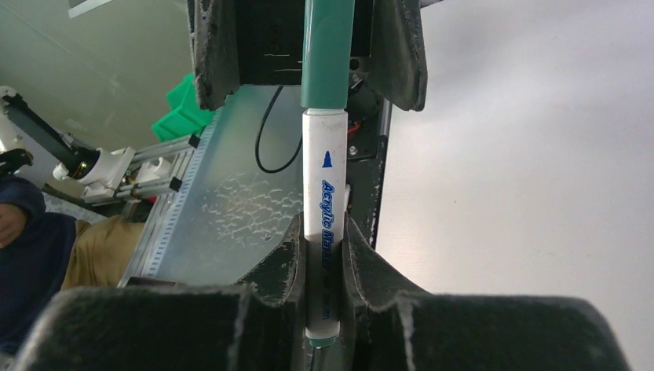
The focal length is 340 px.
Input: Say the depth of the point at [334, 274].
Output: 115 millimetres
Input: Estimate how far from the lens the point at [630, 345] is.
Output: 282 millimetres
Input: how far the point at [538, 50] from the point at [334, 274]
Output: 509 millimetres
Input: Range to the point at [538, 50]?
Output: 468 millimetres
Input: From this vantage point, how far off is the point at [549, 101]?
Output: 424 millimetres
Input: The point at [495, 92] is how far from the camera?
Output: 473 millimetres
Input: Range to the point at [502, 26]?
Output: 523 millimetres
